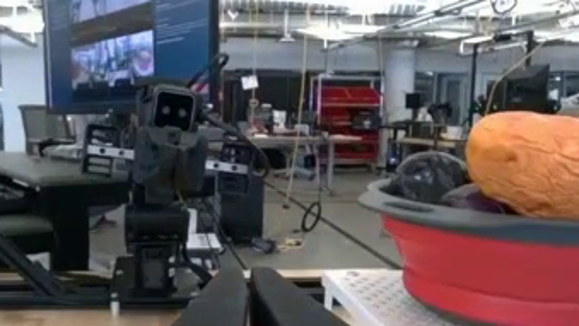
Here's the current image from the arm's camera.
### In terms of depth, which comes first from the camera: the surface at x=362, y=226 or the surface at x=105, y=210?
The surface at x=105, y=210.

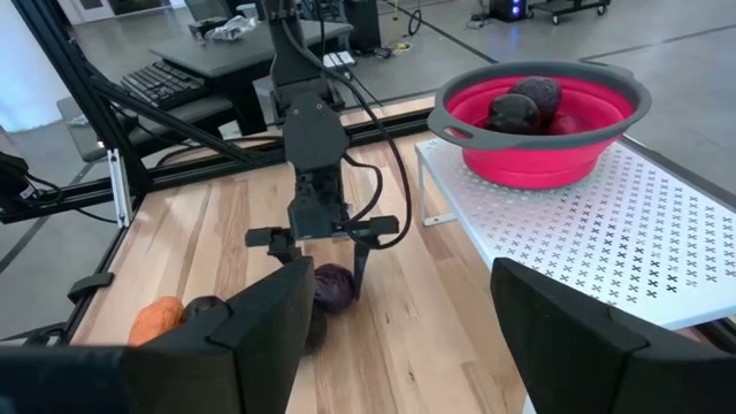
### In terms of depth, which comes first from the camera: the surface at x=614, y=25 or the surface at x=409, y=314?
The surface at x=409, y=314.

